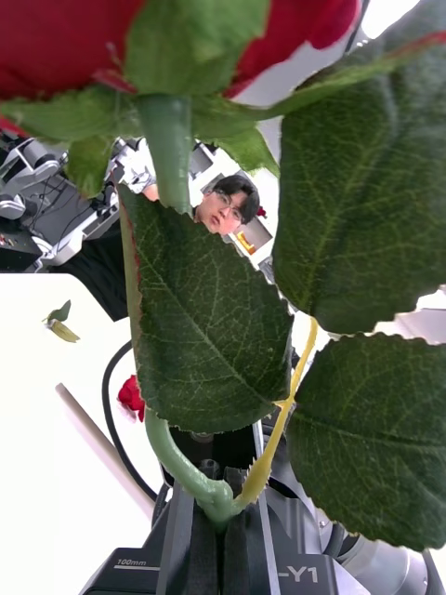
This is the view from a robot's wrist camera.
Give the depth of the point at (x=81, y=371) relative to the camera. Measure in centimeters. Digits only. 67.8
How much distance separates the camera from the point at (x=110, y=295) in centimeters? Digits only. 131.7
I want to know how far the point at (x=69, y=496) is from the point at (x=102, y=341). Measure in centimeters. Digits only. 32.2
